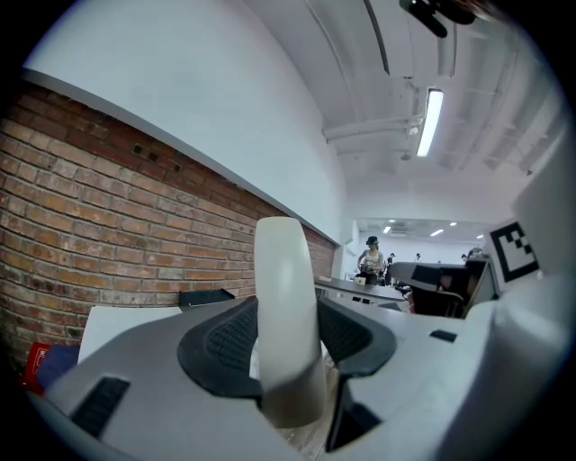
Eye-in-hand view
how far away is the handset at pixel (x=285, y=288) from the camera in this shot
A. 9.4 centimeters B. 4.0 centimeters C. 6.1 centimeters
A.
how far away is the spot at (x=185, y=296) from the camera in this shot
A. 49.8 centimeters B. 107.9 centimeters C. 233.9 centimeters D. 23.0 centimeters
A.
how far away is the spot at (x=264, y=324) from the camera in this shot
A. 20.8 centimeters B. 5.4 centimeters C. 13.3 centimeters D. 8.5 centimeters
D.
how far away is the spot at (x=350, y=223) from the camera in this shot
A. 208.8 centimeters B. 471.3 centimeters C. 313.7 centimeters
C.
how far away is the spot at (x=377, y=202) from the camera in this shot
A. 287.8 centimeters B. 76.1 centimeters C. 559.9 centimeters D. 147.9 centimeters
A.
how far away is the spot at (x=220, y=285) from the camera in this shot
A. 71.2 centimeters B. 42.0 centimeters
A.
